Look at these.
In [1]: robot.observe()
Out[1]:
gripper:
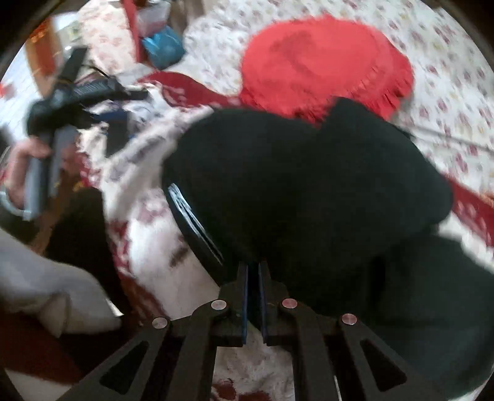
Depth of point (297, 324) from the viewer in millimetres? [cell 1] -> Its depth is about 62 mm.
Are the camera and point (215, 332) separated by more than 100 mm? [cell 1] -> no
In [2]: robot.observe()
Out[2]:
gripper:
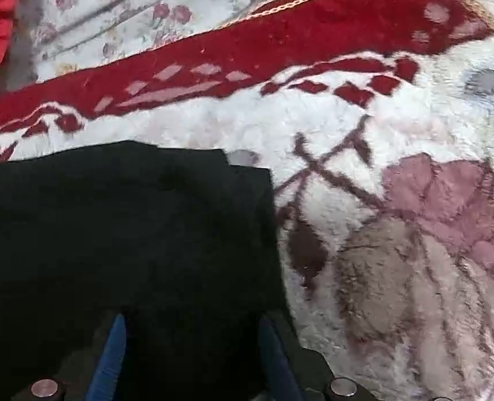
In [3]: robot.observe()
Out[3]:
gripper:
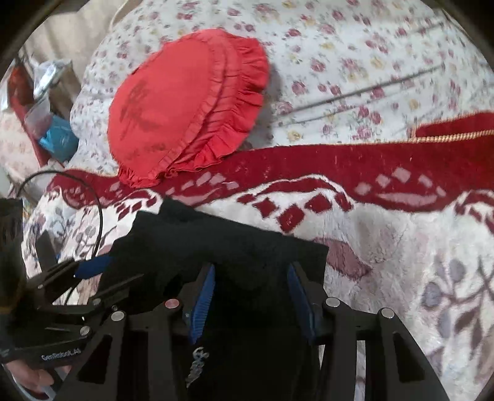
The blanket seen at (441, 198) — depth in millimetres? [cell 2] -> Depth: 169 mm.
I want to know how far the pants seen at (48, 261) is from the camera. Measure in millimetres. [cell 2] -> Roughly 123 mm from the viewpoint.
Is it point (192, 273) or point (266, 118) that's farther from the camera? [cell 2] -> Looks like point (266, 118).
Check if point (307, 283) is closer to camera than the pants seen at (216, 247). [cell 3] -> yes
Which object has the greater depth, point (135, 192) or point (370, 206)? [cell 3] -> Looks like point (135, 192).
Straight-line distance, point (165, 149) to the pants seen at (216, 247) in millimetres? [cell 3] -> Around 241 mm, point to point.
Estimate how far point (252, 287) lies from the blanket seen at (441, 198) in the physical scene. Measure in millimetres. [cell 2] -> My estimate is 116 mm.
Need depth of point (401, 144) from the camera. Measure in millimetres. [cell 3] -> Looks like 193 mm.
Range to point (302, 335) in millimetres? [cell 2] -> 133 mm.
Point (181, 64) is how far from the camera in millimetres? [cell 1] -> Looks like 656 mm.
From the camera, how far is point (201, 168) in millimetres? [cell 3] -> Close to 290 mm.
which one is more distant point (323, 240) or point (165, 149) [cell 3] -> I think point (165, 149).
